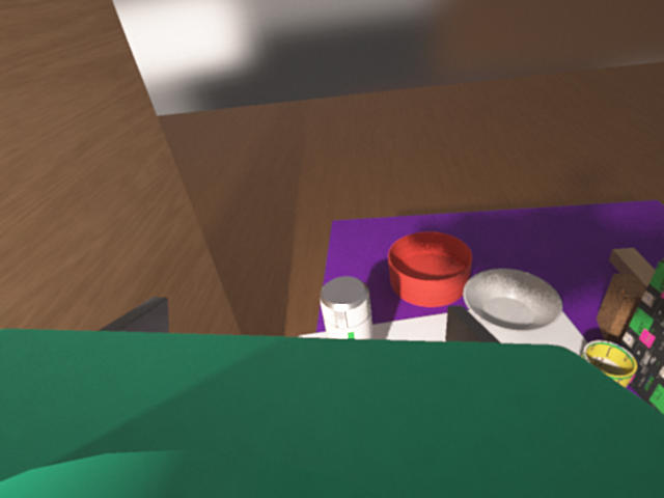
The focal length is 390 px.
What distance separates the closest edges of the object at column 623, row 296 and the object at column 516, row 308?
5.1 cm
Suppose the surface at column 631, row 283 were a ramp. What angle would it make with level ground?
0 degrees
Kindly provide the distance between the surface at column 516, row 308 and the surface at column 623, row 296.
12.2 cm
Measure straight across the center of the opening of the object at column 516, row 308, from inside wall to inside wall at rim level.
11.3 cm
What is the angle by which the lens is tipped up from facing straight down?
54 degrees
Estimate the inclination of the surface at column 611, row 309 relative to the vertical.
0 degrees
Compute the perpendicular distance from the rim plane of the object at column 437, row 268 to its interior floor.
4.2 cm
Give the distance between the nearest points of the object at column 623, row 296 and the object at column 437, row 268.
16.3 cm
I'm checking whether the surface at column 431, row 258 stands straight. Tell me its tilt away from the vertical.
88 degrees
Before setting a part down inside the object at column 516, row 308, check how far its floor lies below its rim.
2.9 cm
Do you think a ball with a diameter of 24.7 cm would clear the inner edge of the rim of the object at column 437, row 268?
No
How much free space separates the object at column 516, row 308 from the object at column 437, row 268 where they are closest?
0.7 cm
